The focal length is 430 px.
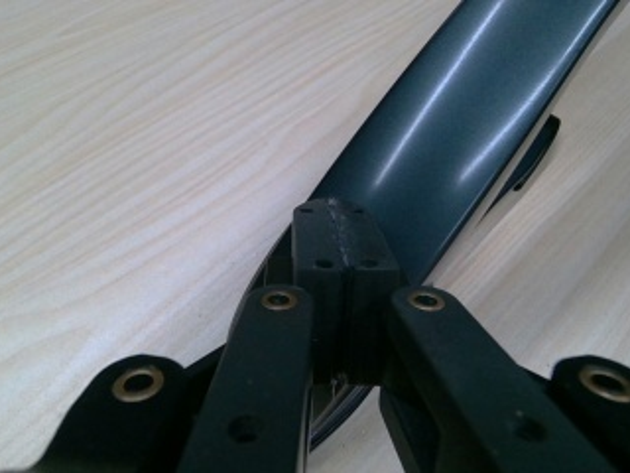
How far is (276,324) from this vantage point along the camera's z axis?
0.068 metres

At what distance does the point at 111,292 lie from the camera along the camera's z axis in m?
0.186

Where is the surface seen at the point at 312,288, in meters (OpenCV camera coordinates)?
(-0.001, 0.010, 0.084)

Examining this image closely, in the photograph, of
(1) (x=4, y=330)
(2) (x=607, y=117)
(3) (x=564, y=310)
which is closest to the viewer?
(1) (x=4, y=330)

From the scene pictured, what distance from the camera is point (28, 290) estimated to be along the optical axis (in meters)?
0.183

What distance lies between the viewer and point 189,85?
0.254m

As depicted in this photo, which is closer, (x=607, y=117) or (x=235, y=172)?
(x=235, y=172)

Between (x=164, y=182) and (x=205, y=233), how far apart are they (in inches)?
1.53

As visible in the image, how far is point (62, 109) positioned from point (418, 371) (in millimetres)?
253

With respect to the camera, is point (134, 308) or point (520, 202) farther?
point (520, 202)

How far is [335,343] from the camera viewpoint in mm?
85

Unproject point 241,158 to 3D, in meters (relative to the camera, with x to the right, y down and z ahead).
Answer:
(-0.040, -0.042, 0.230)

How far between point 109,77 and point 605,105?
31.0 centimetres

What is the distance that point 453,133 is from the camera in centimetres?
11.5

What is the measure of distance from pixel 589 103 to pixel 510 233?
0.124 m

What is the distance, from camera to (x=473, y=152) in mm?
114

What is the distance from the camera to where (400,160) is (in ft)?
0.391
